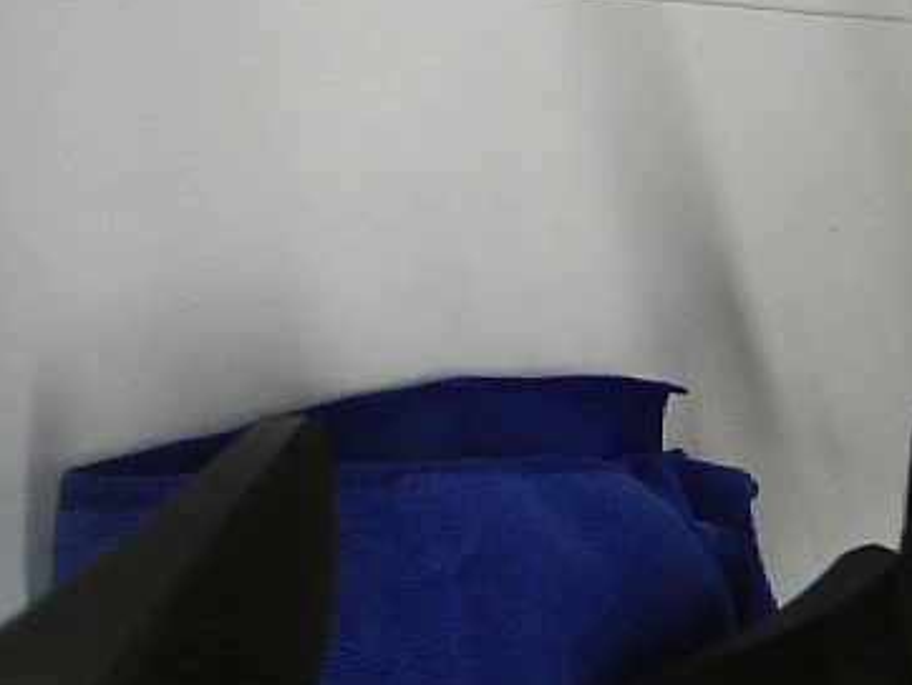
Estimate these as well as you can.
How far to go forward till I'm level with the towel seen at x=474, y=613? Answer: 106mm
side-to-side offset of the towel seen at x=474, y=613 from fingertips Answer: left 28mm
